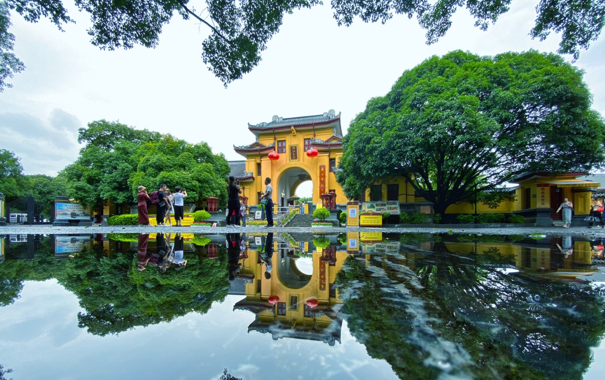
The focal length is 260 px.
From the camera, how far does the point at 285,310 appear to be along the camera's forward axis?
59.2 inches

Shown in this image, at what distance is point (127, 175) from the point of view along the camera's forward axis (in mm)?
20940

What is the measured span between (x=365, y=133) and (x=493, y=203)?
10011 mm

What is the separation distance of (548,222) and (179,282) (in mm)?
19903

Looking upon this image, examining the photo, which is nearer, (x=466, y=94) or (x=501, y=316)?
(x=501, y=316)

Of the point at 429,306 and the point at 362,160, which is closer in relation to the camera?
the point at 429,306

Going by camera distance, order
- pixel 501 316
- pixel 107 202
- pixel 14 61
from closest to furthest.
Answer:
pixel 501 316
pixel 14 61
pixel 107 202

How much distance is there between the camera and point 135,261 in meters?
2.67

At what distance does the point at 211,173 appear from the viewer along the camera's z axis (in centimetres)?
2049

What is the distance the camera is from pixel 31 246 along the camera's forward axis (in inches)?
162

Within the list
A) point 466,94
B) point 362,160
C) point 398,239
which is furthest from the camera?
point 362,160

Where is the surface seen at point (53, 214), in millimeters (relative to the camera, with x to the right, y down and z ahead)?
(-19043, 1848, 19885)

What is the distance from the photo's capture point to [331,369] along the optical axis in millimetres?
929

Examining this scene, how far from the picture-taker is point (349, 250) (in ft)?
12.8

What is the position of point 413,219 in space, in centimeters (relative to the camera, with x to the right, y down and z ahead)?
(640, 172, 1504)

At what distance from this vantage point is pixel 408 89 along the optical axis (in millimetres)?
12752

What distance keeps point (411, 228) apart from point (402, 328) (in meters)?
12.2

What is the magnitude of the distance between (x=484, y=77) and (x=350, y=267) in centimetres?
1229

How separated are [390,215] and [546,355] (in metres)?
16.1

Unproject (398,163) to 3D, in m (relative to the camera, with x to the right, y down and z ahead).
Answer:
(4.40, -1.21, 11.92)

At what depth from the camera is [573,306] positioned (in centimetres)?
148

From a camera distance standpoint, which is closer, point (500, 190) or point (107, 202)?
point (500, 190)

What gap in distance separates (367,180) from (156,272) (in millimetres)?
13165
